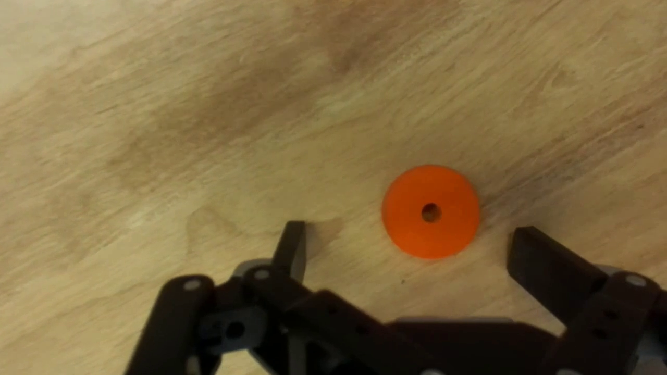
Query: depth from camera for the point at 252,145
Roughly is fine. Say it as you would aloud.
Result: sixteen centimetres
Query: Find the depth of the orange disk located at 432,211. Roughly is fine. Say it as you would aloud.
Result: fifteen centimetres
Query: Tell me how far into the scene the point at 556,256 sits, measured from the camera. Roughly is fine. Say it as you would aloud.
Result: thirteen centimetres
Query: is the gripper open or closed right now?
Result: open
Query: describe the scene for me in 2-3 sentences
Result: A round orange piece with a small hole in its centre sits on a light wood-grain surface. Dark gripper fingers come in from the bottom of the frame, one on either side of it. Nothing else is lying on the visible part of the surface.
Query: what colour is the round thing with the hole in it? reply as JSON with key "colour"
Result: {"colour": "orange"}
